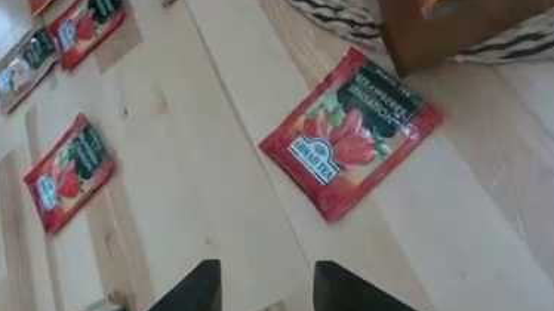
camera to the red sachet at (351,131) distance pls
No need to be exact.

10 in.

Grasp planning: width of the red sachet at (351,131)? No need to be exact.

3 in.

